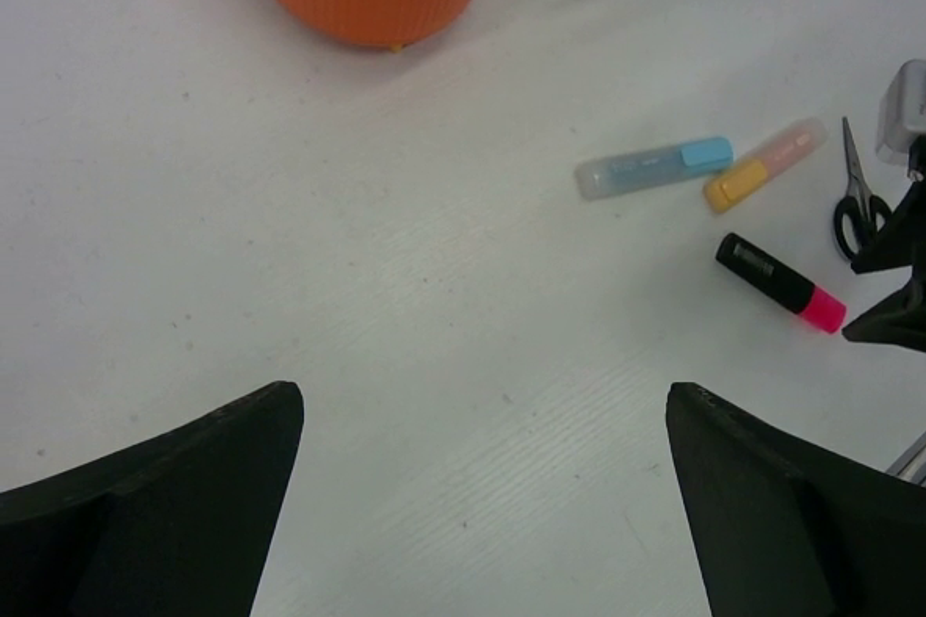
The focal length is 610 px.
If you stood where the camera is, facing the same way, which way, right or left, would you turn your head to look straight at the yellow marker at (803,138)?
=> right
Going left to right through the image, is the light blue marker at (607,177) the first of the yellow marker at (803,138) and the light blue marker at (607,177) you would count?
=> yes
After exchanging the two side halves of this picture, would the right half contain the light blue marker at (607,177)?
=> no
